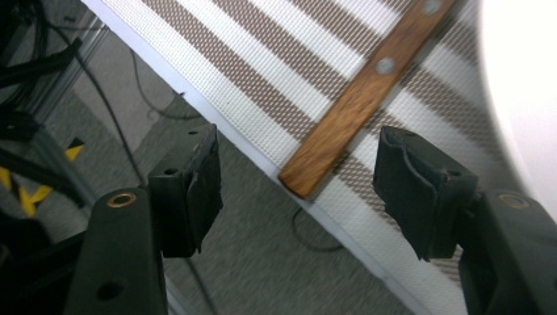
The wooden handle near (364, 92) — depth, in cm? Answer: It's about 11.3 cm away.
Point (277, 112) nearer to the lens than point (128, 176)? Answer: Yes.
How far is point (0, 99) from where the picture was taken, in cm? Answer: About 102.4 cm from the camera.
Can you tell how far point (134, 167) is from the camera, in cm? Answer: It's roughly 105.5 cm from the lens.
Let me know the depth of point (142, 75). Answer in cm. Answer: Its depth is about 103.3 cm.
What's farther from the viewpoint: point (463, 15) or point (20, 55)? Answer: It would be point (20, 55).
